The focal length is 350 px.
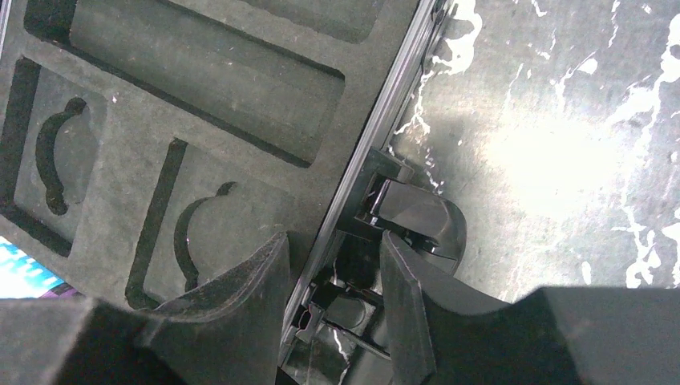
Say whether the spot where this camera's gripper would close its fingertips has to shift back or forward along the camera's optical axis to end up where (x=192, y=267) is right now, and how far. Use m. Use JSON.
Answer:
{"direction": "forward", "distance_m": 0.027}

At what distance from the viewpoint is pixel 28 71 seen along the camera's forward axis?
0.186 meters

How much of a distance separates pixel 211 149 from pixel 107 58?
0.094 m

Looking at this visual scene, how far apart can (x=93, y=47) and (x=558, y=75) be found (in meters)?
0.237

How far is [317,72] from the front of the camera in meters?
0.153

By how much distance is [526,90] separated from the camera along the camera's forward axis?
162mm

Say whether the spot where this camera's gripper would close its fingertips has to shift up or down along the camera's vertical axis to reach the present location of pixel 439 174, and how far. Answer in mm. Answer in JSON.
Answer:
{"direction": "up", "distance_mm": 30}

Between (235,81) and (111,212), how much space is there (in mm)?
89

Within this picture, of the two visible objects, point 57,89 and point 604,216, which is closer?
point 604,216

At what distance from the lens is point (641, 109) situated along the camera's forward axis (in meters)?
0.150

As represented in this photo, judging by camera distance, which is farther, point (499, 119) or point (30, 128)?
point (30, 128)

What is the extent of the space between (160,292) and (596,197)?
0.216 m

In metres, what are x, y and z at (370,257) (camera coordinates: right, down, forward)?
(0.016, 0.032, 0.181)

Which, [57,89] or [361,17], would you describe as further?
[57,89]

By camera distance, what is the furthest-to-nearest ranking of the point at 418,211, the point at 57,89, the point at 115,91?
the point at 57,89, the point at 115,91, the point at 418,211

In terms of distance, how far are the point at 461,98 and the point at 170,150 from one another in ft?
0.461

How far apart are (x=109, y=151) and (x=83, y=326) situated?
16.4 cm

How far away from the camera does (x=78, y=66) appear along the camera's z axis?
170 mm

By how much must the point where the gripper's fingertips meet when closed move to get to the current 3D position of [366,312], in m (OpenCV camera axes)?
(0.014, 0.035, 0.012)

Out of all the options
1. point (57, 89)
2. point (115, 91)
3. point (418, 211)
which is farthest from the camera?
point (57, 89)

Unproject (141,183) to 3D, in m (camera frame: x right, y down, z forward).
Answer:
(-0.094, -0.006, 0.164)

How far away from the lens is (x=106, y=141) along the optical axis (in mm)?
168

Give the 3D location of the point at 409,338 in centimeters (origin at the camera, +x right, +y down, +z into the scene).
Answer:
(1.7, 3.6, 8.7)

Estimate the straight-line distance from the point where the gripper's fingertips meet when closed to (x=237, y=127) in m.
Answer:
0.071

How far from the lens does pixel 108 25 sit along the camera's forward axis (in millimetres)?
184

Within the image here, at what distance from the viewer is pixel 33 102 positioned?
19.3cm

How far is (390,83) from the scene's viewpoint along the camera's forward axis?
130 millimetres
